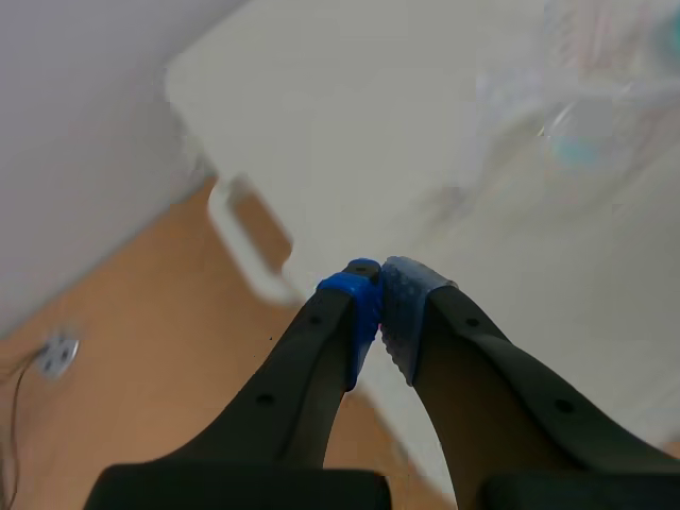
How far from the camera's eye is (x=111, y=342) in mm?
617

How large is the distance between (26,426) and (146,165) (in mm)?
416

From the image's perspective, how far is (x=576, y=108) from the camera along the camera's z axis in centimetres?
29.9

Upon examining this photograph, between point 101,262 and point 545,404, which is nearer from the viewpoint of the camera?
point 545,404

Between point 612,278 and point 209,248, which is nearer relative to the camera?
point 612,278

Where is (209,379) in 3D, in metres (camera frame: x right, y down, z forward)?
(-0.175, 0.152, 0.544)

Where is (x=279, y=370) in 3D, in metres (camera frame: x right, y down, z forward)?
(-0.012, 0.019, 0.076)

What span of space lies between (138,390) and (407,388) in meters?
0.463

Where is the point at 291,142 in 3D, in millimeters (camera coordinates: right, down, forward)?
(-46, -107, 370)

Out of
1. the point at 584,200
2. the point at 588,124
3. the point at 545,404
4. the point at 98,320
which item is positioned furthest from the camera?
the point at 98,320

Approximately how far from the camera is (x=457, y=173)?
0.307 m

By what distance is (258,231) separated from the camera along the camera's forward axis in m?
0.340

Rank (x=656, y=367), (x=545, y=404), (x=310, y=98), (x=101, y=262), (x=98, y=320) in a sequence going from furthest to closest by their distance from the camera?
(x=101, y=262)
(x=98, y=320)
(x=310, y=98)
(x=656, y=367)
(x=545, y=404)

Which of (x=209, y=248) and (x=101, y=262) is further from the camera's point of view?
(x=101, y=262)

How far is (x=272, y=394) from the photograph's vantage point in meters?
0.070

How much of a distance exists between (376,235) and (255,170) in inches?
5.28

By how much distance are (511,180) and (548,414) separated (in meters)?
0.256

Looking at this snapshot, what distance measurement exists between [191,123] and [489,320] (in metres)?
0.406

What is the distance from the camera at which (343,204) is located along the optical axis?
0.323m

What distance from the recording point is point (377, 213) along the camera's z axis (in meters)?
0.311

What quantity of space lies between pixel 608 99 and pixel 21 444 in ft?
2.608

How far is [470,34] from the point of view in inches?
14.40

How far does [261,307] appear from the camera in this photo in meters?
0.571
